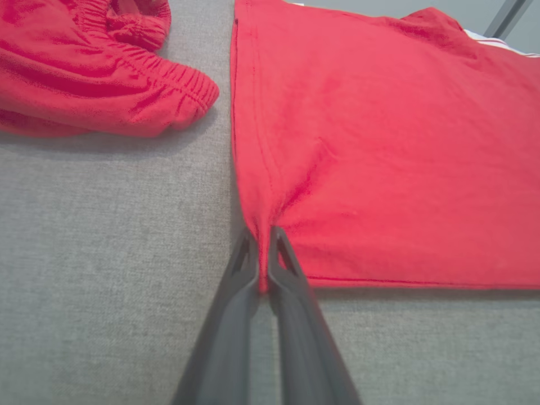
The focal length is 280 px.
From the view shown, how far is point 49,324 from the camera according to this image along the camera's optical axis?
0.10 meters

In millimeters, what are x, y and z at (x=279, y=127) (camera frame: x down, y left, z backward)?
(-43, -5, -158)

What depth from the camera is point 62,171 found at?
132mm

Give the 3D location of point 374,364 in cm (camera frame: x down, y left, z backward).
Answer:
(6.8, -4.3, -11.7)

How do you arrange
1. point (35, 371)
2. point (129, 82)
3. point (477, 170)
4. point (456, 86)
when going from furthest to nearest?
point (456, 86)
point (477, 170)
point (129, 82)
point (35, 371)

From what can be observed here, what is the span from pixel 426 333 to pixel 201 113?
0.500 feet

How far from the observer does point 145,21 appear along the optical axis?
0.16 meters

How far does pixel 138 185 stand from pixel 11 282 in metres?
0.06

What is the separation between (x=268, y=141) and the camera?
148mm

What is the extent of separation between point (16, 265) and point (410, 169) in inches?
7.85

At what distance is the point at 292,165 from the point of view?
138mm

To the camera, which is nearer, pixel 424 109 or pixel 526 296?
pixel 526 296

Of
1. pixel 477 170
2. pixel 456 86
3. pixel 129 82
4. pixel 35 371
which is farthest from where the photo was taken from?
pixel 456 86

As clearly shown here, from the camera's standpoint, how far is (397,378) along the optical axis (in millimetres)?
116

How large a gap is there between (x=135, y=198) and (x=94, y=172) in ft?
0.09

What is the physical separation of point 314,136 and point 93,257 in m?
0.12

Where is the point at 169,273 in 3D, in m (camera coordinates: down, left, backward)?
(0.030, 0.043, -0.118)

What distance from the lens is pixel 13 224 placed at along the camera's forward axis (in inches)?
4.59

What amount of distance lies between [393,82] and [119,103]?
0.19 m

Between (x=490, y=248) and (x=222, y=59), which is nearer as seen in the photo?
(x=490, y=248)

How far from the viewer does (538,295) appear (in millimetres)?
142

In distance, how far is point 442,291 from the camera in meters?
0.13
